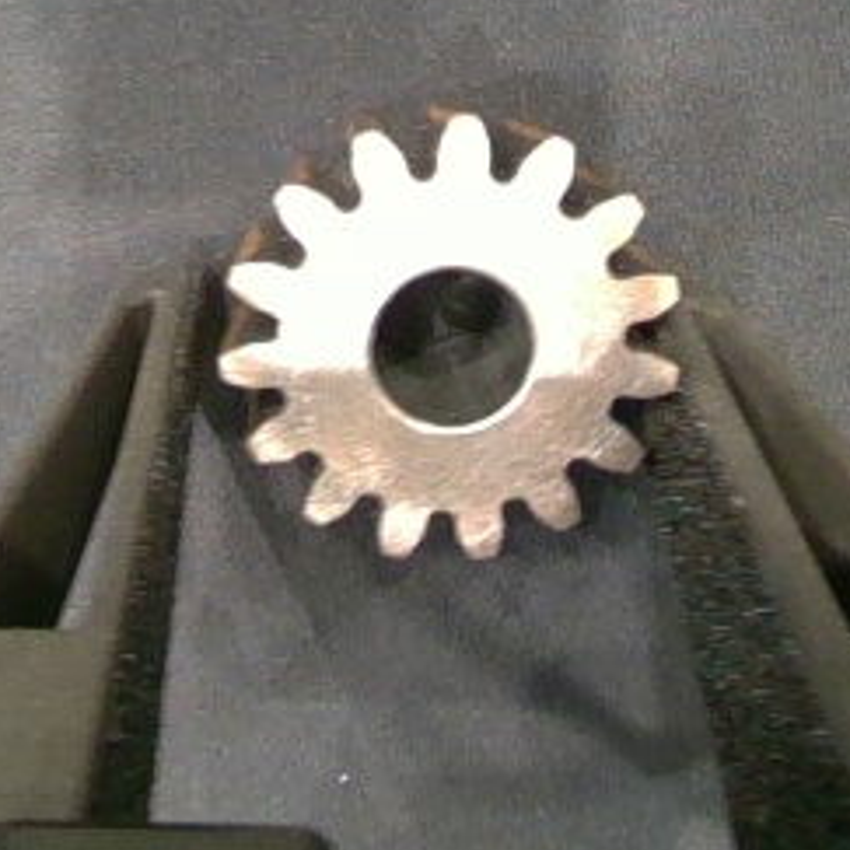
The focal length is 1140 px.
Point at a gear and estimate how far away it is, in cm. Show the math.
Location: (459, 222)
Endpoints: (449, 120), (449, 515)
Size in the image = 515 - 120 = 395 px
True size: about 3.8 cm
Distance from the camera = focal length * true size / size in the image = 1140 * 3.8 / 395 = 11.0 cm
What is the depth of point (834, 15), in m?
0.120
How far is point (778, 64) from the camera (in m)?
0.121
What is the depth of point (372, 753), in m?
0.144
